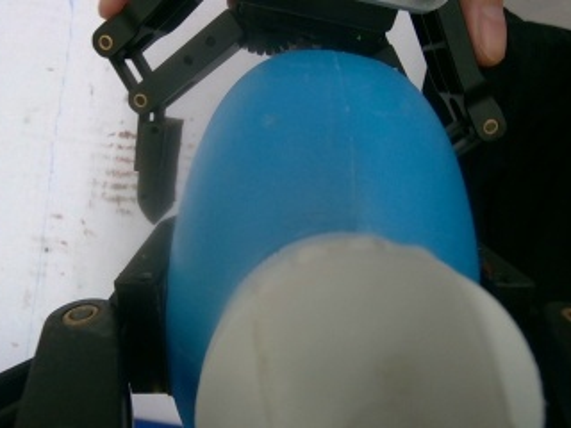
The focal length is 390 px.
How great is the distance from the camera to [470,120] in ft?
0.482

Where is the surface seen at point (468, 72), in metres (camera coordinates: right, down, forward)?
(0.066, -0.051, 0.143)

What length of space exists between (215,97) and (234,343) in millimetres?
300

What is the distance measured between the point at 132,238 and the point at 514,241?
360 mm

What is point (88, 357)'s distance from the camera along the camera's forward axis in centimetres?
6.8

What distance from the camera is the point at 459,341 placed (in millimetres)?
60

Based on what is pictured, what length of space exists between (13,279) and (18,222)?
52 mm

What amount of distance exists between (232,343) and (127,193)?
11.96 inches

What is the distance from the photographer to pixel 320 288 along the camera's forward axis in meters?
0.063

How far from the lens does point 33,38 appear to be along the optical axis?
317 mm

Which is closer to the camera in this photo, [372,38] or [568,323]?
[568,323]

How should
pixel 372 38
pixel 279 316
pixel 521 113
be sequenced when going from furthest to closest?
pixel 521 113 > pixel 372 38 > pixel 279 316

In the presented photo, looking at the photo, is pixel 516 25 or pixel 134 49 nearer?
pixel 134 49

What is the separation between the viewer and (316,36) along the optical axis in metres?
0.129

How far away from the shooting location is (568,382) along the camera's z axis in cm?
6.7

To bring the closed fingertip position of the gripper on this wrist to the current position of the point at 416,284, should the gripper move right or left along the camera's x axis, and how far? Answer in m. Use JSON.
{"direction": "right", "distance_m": 0.017}

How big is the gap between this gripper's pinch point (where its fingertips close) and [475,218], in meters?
0.361

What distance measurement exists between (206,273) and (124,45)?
4.17 inches

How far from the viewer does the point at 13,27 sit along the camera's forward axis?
1.033ft

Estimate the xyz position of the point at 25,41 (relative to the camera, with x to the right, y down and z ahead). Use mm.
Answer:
(-221, -147, 316)

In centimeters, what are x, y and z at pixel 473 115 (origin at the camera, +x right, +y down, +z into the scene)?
(6.9, -3.6, 14.6)

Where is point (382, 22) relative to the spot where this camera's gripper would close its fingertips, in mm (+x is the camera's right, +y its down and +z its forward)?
(26, -67, 7)

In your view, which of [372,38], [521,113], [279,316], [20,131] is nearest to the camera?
[279,316]

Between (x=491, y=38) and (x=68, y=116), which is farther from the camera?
(x=68, y=116)

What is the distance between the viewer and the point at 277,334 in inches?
2.36

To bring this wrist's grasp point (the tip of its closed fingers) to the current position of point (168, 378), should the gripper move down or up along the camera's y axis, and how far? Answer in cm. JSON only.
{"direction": "down", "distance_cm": 3.0}

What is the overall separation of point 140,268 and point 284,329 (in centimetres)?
4.4
